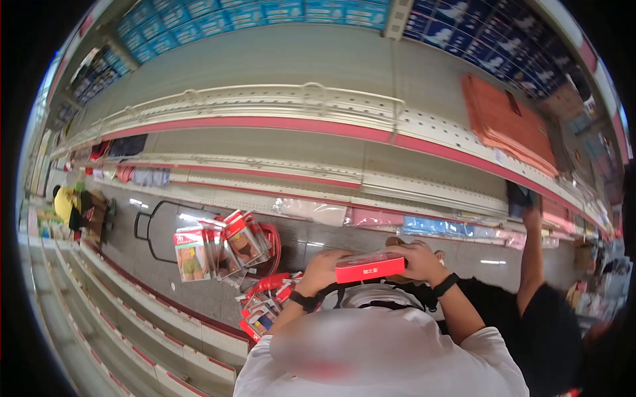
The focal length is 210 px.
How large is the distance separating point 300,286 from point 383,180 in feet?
1.312

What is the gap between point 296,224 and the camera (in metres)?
1.474

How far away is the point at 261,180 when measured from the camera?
0.945 m

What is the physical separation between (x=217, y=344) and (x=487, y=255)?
8.353 feet

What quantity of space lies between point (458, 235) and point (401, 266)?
1.234 metres

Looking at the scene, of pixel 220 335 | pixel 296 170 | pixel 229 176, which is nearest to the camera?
pixel 296 170

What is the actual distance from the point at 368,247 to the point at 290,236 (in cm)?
58.7

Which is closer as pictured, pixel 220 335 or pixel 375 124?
pixel 375 124

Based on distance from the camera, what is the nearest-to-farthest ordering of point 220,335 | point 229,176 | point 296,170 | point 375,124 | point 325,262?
point 375,124 < point 325,262 < point 296,170 < point 229,176 < point 220,335

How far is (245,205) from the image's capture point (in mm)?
1293

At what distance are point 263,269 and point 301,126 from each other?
0.938 m

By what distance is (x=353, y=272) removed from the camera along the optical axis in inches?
14.54

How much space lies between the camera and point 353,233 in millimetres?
1457

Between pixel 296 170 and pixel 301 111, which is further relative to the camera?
pixel 296 170

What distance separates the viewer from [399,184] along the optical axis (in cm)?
62.8

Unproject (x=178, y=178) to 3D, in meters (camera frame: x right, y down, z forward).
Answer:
(-0.878, -0.187, 0.950)

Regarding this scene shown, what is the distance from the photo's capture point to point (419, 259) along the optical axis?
416 mm

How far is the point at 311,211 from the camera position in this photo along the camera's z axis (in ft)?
3.840

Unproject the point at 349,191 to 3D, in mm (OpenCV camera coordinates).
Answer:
(98, -86, 942)

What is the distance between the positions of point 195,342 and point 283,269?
96.0 centimetres

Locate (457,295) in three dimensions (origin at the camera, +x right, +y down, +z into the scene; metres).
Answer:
(0.285, 0.188, 0.356)

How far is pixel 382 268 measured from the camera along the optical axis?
0.364 m

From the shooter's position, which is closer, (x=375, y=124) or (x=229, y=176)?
(x=375, y=124)
